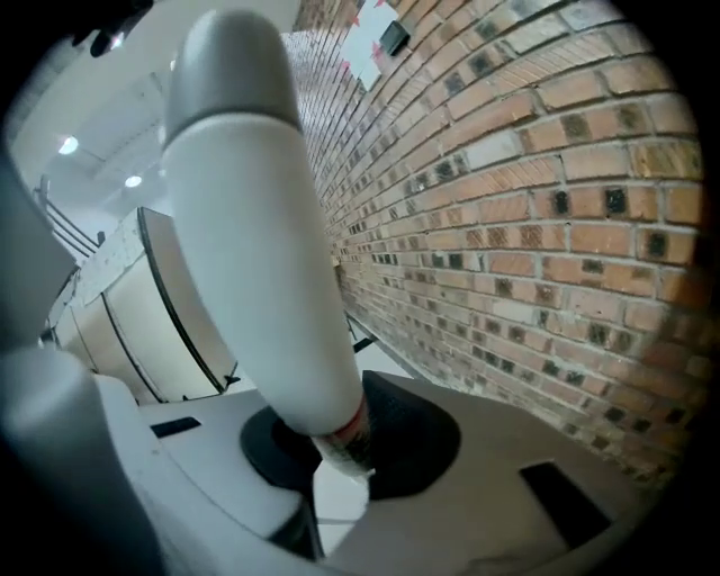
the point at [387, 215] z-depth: 626 millimetres
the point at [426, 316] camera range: 645 millimetres
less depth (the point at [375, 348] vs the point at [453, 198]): The point at [453, 198]
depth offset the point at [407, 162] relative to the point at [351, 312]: -1333 millimetres
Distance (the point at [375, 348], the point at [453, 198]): 1215 millimetres
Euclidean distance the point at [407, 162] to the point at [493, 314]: 490 millimetres
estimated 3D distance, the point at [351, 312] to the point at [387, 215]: 1268 millimetres
